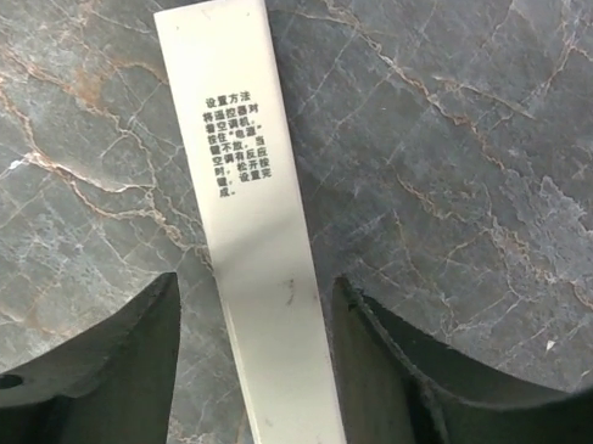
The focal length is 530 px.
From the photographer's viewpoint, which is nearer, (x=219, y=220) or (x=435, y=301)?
(x=219, y=220)

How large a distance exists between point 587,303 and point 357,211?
3.57 inches

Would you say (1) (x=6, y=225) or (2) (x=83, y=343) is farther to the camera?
(1) (x=6, y=225)

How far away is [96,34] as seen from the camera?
0.507 ft

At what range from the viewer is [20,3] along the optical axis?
0.493ft

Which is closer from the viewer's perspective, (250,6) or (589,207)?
(250,6)

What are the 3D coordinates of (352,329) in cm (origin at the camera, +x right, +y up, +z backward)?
(1.2, -2.3, -11.4)

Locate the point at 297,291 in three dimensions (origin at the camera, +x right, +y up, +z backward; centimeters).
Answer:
(0.0, -2.1, -15.7)

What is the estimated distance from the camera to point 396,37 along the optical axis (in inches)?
6.46

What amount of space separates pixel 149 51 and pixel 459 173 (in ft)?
0.349

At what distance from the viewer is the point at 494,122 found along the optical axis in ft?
0.570

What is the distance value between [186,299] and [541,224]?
123 millimetres

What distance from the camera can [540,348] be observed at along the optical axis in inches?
7.68

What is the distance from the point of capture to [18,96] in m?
0.156

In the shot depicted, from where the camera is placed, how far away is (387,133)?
0.561ft

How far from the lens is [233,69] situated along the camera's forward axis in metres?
0.139

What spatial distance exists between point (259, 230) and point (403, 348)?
0.224 ft
